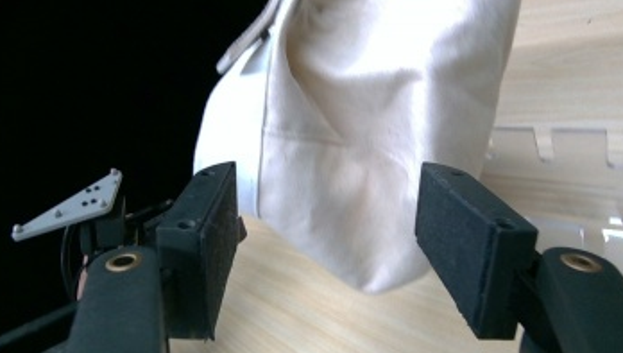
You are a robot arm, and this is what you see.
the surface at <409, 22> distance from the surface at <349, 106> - 4.5cm
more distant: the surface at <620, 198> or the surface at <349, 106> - the surface at <620, 198>
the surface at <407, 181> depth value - 17.3cm
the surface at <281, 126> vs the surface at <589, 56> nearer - the surface at <281, 126>
